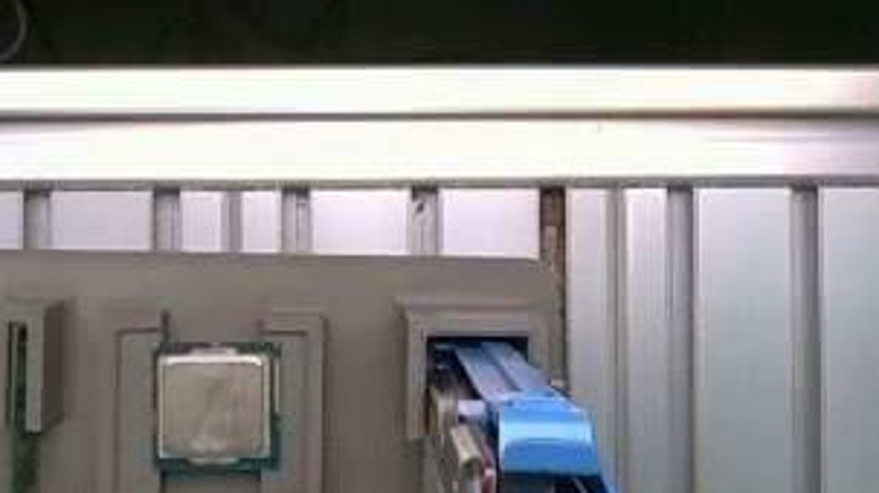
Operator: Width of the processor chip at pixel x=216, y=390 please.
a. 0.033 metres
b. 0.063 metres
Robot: a
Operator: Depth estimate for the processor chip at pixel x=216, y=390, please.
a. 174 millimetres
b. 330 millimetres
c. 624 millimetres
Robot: b
